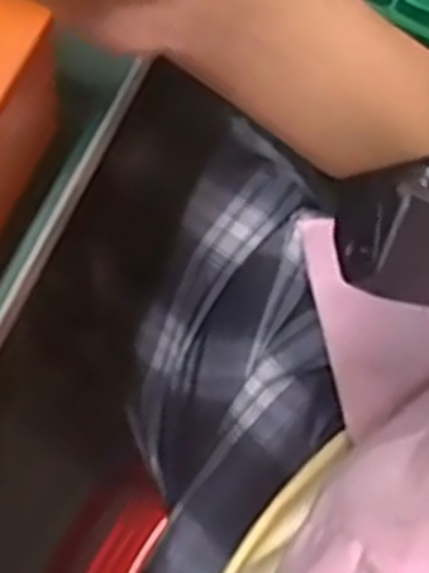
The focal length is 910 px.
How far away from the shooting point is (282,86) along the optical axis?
26.7cm

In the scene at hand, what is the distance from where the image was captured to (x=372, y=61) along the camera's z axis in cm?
26.7

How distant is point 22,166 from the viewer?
0.267 m

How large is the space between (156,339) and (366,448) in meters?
0.206

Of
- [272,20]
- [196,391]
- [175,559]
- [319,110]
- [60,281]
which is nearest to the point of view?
[272,20]

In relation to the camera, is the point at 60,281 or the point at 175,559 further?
the point at 60,281

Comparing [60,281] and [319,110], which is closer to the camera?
[319,110]

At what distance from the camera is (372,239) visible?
265 mm

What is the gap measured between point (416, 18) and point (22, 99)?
1.267 feet

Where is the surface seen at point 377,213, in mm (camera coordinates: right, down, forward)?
(46, -21, 264)

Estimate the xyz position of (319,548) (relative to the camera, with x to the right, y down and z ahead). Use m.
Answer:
(0.031, 0.080, 0.302)

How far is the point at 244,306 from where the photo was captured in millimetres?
503

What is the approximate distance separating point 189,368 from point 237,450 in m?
0.077

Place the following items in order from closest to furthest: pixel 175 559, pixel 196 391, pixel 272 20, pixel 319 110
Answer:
pixel 272 20 → pixel 319 110 → pixel 175 559 → pixel 196 391

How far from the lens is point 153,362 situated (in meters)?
0.535

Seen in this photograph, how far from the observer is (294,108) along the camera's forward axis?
27.5 centimetres

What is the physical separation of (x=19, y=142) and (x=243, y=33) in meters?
0.073

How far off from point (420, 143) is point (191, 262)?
249mm

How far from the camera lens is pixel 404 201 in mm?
262

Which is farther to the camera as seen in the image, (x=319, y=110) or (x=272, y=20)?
(x=319, y=110)

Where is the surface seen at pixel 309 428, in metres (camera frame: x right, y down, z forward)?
(0.043, 0.064, 0.445)

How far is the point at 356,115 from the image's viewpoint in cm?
27.5

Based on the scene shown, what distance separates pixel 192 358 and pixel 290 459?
0.093m
